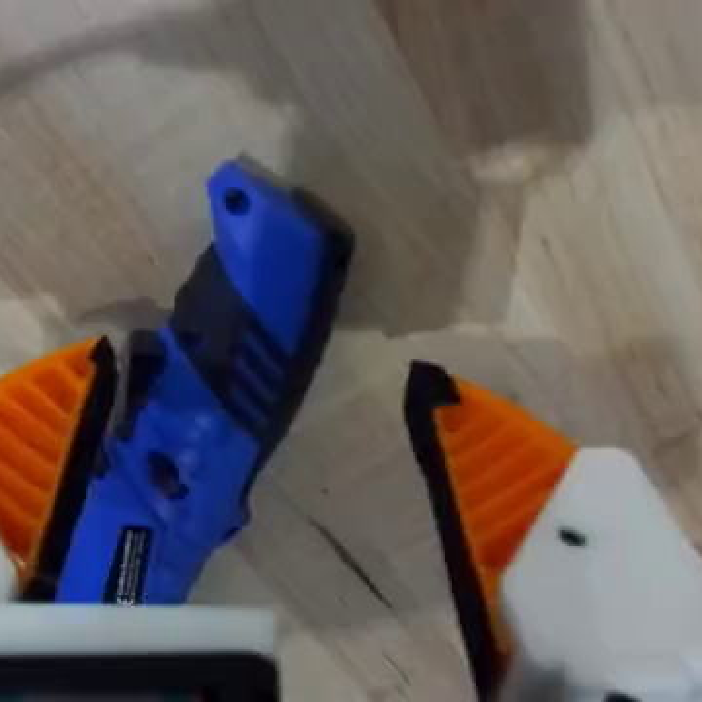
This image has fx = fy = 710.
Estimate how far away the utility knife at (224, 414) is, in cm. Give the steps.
Actual size ≈ 4.9 cm
Edges: (129, 369), (277, 440)
Size in pixels = √((277 - 129)² + (440 - 369)²) = 164 px
Depth = focal length × actual size / size in pixels = 710 × 4.9 / 164 = 21.2 cm
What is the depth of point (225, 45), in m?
0.195
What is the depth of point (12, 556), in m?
0.146
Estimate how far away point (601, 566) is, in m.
0.143
